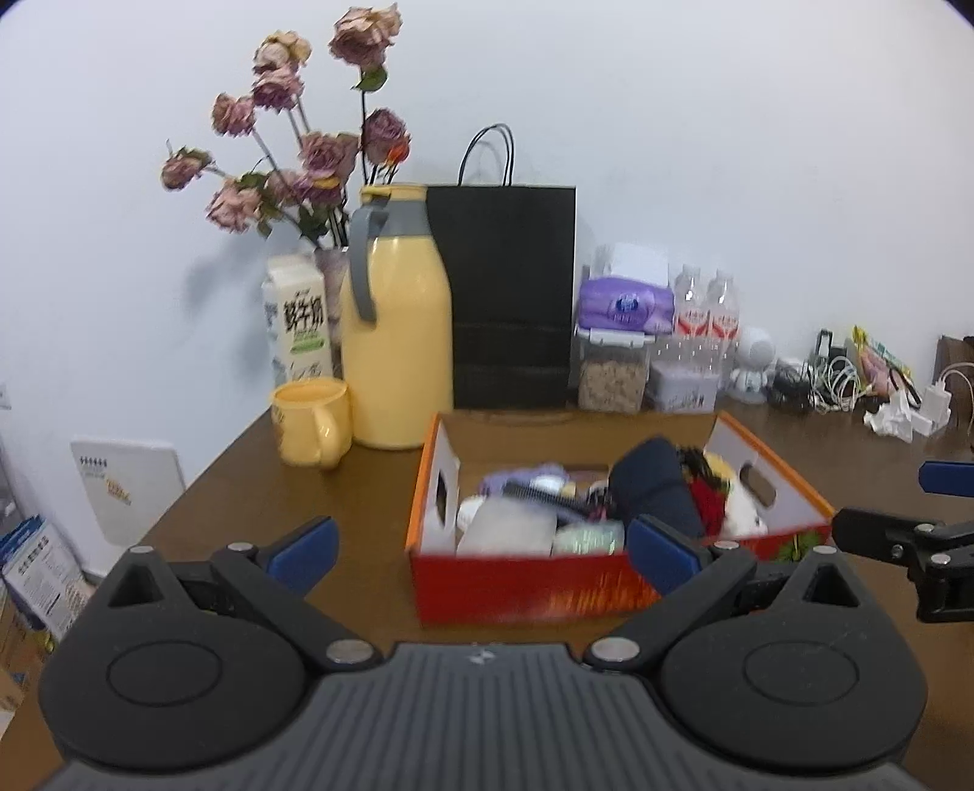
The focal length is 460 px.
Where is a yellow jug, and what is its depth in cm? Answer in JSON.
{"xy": [396, 329], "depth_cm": 49.7}
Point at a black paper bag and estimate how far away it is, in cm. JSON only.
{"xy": [512, 292], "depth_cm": 62.6}
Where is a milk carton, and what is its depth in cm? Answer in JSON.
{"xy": [299, 323], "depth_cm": 57.5}
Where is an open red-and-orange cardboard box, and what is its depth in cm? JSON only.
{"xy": [524, 588], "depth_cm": 27.2}
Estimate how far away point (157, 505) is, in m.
0.89
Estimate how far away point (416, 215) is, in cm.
49.0
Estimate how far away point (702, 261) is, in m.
0.70
